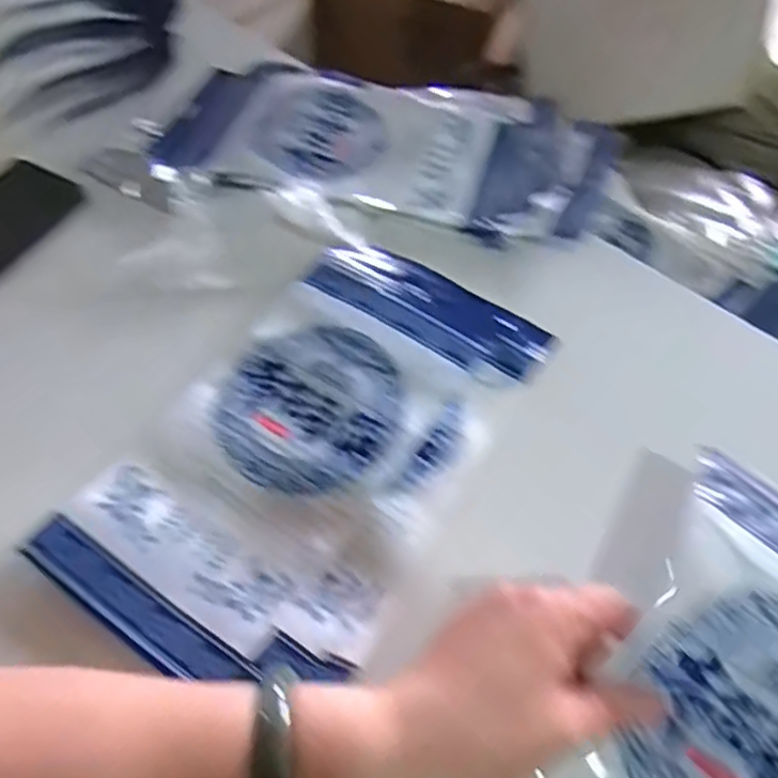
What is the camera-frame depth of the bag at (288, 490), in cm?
44.9
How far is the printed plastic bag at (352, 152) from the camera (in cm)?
62.5
